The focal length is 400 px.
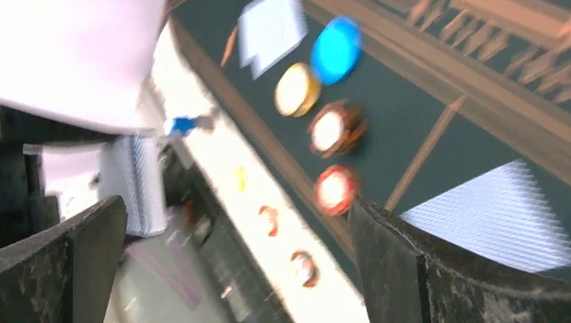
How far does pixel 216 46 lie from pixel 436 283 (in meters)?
0.51

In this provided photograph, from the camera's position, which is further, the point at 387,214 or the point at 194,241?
the point at 194,241

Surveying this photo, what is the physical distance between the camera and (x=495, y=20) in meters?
0.25

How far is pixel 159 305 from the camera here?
0.80m

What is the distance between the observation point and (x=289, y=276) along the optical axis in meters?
0.44

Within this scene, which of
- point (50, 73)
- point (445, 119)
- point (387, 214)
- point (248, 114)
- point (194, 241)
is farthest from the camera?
point (50, 73)

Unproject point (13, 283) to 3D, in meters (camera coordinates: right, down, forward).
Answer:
(-0.054, 0.024, 0.075)

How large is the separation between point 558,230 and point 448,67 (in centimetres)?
12.0

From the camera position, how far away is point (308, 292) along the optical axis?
0.42 m

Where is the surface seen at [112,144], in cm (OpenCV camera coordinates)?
(-12.3, -1.2, 27.4)

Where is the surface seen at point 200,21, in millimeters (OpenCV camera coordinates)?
(-127, -208, 580)

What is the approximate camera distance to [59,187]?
0.84m

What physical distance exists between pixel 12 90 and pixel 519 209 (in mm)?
785

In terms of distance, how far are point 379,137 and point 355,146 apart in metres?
0.03

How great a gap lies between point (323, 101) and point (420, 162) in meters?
0.12

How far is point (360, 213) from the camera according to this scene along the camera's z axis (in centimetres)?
13.5

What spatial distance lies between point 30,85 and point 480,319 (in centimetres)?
81.8

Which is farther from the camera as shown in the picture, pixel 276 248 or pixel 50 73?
pixel 50 73

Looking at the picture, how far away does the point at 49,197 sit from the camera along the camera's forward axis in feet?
0.90

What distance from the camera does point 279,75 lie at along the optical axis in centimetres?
43.3

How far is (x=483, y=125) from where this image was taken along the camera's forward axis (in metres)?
0.27

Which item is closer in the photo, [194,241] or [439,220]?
[439,220]

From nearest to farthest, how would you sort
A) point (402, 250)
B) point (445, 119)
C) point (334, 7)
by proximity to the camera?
1. point (402, 250)
2. point (445, 119)
3. point (334, 7)
